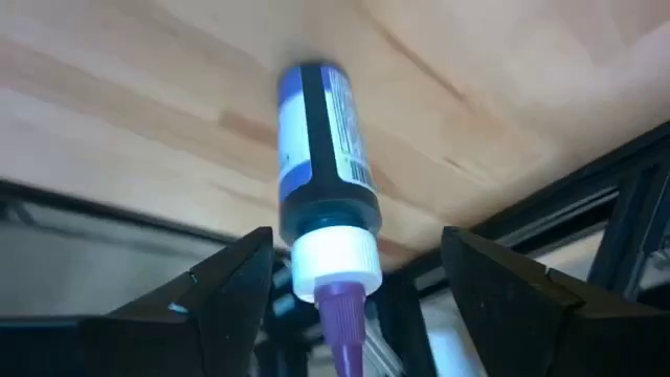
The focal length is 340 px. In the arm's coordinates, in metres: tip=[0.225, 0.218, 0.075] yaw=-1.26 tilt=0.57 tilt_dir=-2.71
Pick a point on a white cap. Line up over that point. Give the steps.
White cap: pixel (333, 251)
Where the gripper would land: (366, 246)
Gap right in the picture ≈ -0.011 m
Gap up in the picture ≈ 0.009 m
Picture right, in the arm's axes = (cos(yaw), sin(yaw)) = (cos(-1.26), sin(-1.26)) = (0.306, -0.952)
Picture up, in the arm's axes = (-sin(yaw), cos(yaw)) = (0.952, 0.306)
Move = gap right × picture right + gap up × picture up = -0.011 × (0.306, -0.952) + 0.009 × (0.952, 0.306) = (0.005, 0.013) m
New position = tip + move = (0.225, 0.218) + (0.005, 0.013) = (0.230, 0.231) m
Distance to move = √(0.005² + 0.013²) = 0.014 m
Lined up already (within 0.02 m)? 0.014 < 0.02, so yes
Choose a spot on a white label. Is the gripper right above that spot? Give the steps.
White label: pixel (342, 116)
Where the gripper would land: (366, 246)
Gap right in the picture ≈ -0.003 m
Gap up in the picture ≈ 0.010 m
Picture right, in the arm's axes = (cos(yaw), sin(yaw)) = (cos(-1.26), sin(-1.26)) = (0.306, -0.952)
Picture up, in the arm's axes = (-sin(yaw), cos(yaw)) = (0.952, 0.306)
Move = gap right × picture right + gap up × picture up = -0.003 × (0.306, -0.952) + 0.010 × (0.952, 0.306) = (0.009, 0.006) m
New position = tip + move = (0.225, 0.218) + (0.009, 0.006) = (0.234, 0.224) m
Distance to move = √(0.009² + 0.006²) = 0.011 m
Lined up (within 0.02 m)? 0.011 < 0.02, so yes
